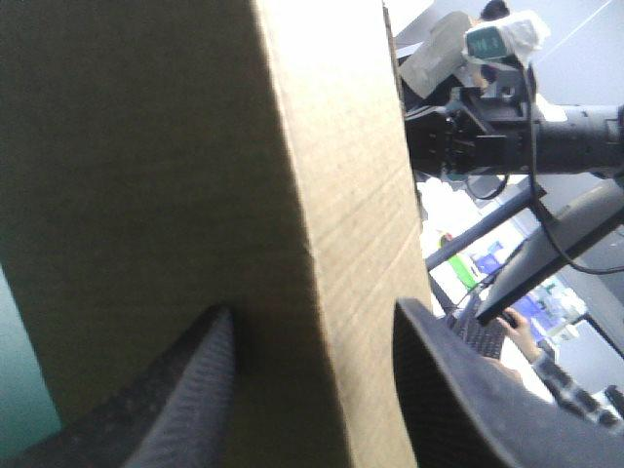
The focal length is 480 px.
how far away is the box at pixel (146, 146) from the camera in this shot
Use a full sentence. The box at pixel (146, 146) appears at a camera distance of 113 millimeters.
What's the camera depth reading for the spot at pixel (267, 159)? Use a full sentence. The depth of the spot at pixel (267, 159) is 103 millimeters.
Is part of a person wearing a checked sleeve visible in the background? Yes, at the lower right
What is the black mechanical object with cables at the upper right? A robot arm
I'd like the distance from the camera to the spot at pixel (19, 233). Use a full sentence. The camera is separated from the spot at pixel (19, 233) by 133 millimeters.
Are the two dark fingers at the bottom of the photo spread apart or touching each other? The two fingers are spread apart.
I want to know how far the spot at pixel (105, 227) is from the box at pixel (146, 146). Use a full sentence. From the spot at pixel (105, 227) to the box at pixel (146, 146) it is 26 millimeters.
